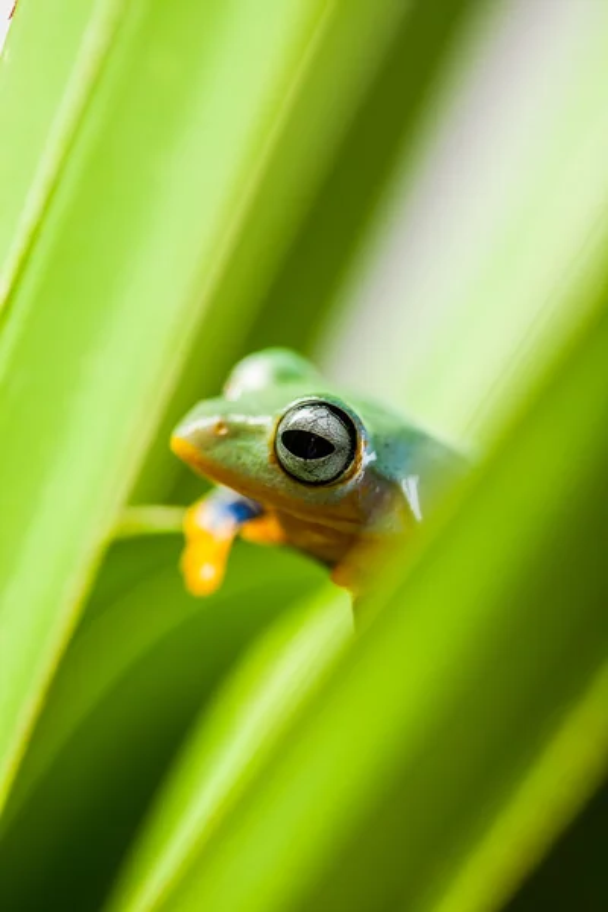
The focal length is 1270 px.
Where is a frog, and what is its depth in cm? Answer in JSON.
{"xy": [304, 470], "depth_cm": 10.6}
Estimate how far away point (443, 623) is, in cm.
6.5
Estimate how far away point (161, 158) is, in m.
0.085
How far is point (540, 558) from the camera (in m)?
0.064
